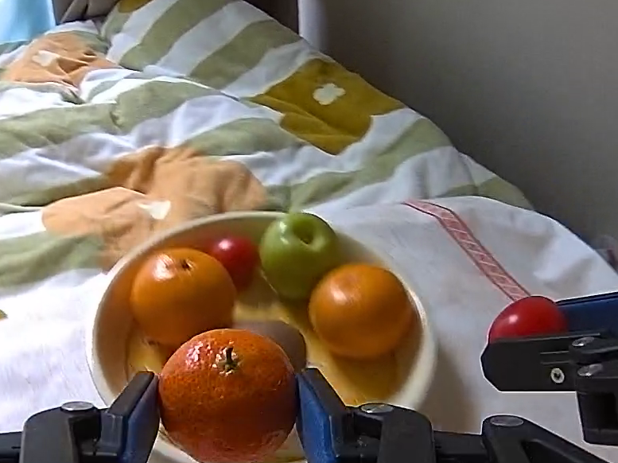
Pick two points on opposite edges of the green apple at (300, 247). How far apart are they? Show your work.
Real span ~ 5.2 cm
Opposite edges: (269, 283), (325, 221)
Span in the image = sqrt((325 - 269)**2 + (283 - 221)**2) = 84 px
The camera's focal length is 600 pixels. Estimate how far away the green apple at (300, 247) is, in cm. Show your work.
Distance = focal length * real span / span in the image = 600 * 5.2 / 84 = 37.1 cm
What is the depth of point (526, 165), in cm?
94.8
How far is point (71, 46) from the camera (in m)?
1.136
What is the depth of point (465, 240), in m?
0.431
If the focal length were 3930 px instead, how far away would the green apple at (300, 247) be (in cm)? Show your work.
Distance = focal length * real span / span in the image = 3930 * 5.2 / 84 = 243.3 cm
